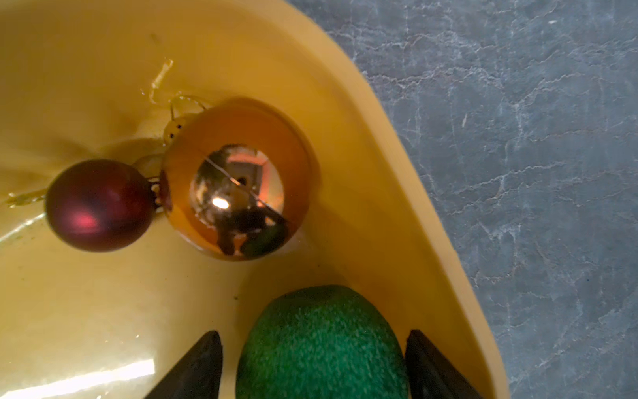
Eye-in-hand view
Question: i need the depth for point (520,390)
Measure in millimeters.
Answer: 177 millimeters from the camera.

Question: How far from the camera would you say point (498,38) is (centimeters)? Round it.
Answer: Point (498,38) sits about 16 centimeters away.

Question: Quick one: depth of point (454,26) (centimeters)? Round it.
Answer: I'd say 15 centimeters.

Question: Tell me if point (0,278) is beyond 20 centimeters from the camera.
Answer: No

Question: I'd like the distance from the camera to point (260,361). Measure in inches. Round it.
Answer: I'd say 3 inches.

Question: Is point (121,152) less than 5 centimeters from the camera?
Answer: No

